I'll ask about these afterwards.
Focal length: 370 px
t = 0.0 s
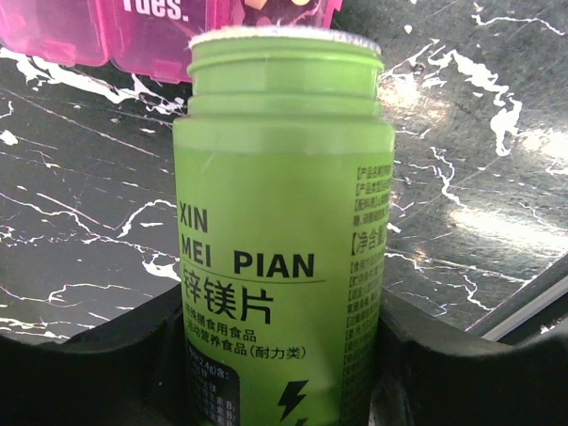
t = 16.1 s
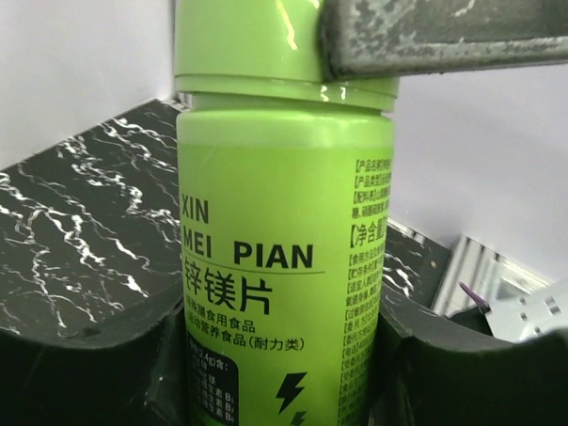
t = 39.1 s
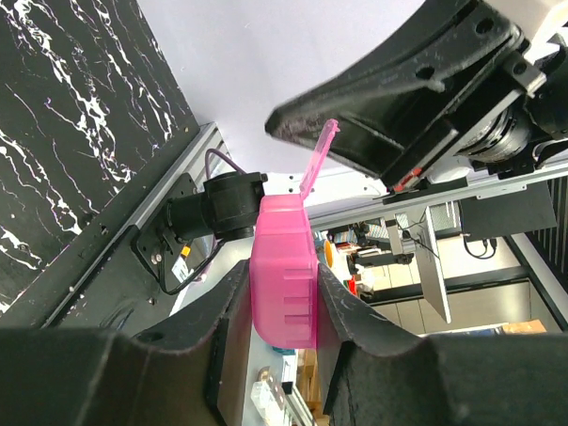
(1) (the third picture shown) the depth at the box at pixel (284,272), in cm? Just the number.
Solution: 12.4
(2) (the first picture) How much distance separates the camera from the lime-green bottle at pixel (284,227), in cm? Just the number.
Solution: 6.5
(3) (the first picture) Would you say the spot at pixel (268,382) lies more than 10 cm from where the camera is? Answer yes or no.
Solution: No
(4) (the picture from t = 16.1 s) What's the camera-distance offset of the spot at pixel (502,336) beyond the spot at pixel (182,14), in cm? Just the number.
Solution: 32.6
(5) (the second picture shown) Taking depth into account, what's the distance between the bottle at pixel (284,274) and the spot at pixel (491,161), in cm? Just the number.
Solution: 66.0
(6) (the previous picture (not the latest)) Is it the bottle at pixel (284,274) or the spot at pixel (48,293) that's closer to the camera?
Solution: bottle at pixel (284,274)
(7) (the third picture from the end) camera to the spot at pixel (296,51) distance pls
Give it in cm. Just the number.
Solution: 6.2
